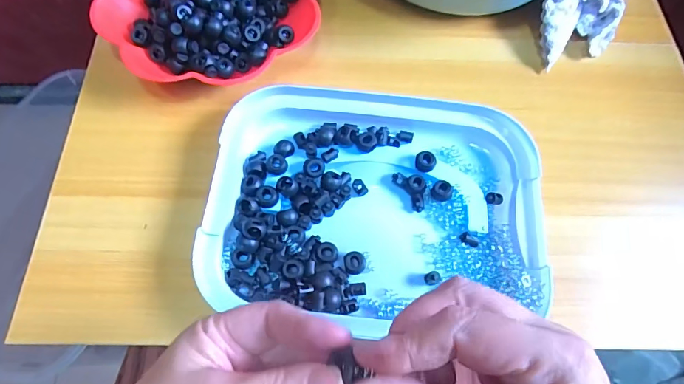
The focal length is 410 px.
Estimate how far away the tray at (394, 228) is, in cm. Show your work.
Edge pixels: (195, 237), (546, 237)
Actual span ≈ 29.2 cm
Span in pixels = 546 - 195 = 351 px
Distance from the camera = focal length · actual span / span in pixels = 410 · 29.2 / 351 = 34.1 cm
